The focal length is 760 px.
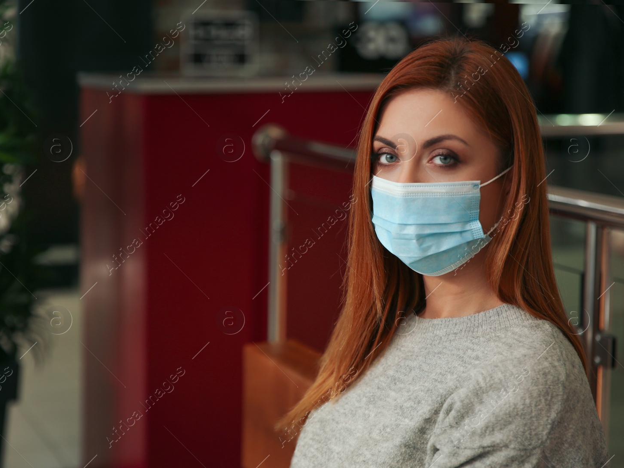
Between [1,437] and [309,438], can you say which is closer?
[309,438]

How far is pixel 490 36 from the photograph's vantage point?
6070 millimetres

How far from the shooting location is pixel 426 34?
5.97 meters

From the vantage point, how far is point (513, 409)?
2.95 feet

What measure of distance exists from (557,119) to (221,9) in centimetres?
243

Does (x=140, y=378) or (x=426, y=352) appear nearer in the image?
(x=426, y=352)

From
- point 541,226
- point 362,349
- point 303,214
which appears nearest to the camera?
point 541,226

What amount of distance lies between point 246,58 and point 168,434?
150cm

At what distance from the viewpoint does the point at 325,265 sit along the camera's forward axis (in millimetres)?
2279

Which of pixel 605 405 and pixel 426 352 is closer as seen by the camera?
pixel 426 352

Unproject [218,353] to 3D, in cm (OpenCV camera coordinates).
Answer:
(-32, 42, 263)

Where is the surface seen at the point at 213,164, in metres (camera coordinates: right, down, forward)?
(-0.33, -0.23, 2.54)

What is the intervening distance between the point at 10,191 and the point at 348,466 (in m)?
2.44

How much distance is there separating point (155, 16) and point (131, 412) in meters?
3.23

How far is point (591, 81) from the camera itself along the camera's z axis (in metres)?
6.84

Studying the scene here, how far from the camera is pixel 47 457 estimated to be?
3.35m

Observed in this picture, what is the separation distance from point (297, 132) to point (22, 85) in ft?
3.75

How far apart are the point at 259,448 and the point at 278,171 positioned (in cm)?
90

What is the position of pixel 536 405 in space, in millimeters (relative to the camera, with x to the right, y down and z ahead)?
(268, 204, 898)

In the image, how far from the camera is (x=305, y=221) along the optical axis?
242 cm

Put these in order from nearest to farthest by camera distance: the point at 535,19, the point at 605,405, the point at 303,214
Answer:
1. the point at 605,405
2. the point at 303,214
3. the point at 535,19

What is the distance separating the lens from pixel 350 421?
3.83 ft

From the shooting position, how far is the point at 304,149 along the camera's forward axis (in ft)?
7.35
